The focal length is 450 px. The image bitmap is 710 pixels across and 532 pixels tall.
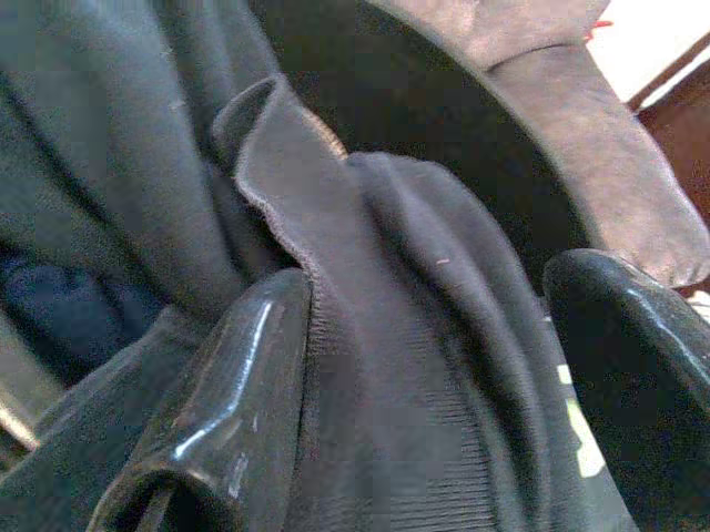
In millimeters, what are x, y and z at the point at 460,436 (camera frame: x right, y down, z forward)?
(25, 40, 102)

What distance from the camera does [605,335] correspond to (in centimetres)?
7.9

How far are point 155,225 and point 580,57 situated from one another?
40.13 inches

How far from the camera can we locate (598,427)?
0.260 feet

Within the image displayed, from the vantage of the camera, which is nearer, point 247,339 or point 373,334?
point 247,339

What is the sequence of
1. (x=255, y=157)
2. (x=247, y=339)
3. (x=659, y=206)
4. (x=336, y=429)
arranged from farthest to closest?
(x=659, y=206) > (x=255, y=157) > (x=336, y=429) > (x=247, y=339)

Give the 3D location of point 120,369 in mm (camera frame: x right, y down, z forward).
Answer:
(-52, 25, 102)

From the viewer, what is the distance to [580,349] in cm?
8.6

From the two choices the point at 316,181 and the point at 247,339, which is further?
the point at 316,181

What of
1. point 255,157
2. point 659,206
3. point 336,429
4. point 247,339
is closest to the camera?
point 247,339

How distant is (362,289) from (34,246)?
8.7 centimetres

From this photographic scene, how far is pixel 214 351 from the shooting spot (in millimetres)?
65

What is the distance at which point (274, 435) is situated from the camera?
6.3 cm

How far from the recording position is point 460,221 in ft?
0.560

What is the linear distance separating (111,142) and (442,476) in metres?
0.112

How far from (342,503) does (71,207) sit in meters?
0.099

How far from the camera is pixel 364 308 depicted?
0.376ft

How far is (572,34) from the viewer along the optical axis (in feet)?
3.005

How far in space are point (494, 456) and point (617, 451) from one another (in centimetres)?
3.2

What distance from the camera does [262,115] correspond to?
0.431 feet

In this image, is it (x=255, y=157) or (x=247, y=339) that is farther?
(x=255, y=157)

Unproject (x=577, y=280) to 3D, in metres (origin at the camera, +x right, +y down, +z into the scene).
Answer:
(0.045, 0.004, 0.089)
